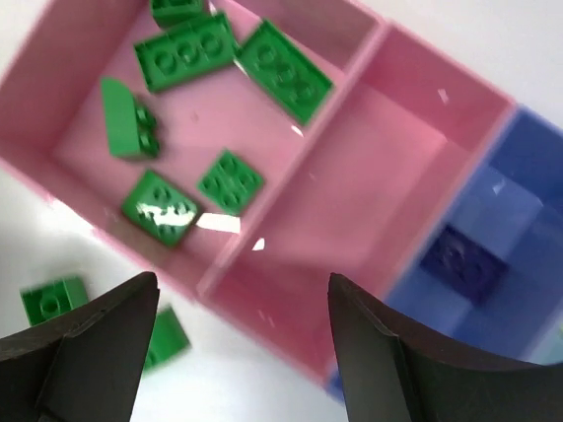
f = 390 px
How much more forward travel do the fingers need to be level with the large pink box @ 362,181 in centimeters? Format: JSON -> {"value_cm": 10.8}
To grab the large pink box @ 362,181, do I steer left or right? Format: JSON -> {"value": "right"}
